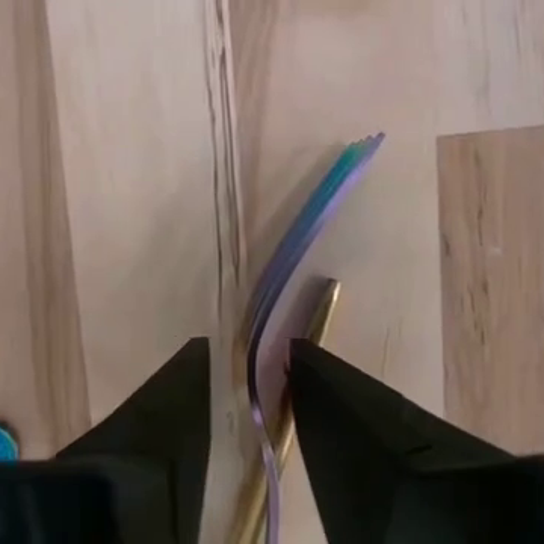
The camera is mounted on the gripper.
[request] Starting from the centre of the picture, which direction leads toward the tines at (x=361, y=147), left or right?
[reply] right
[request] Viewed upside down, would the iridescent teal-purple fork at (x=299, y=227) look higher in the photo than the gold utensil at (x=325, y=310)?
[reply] no
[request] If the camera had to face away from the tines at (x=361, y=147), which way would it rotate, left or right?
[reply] left
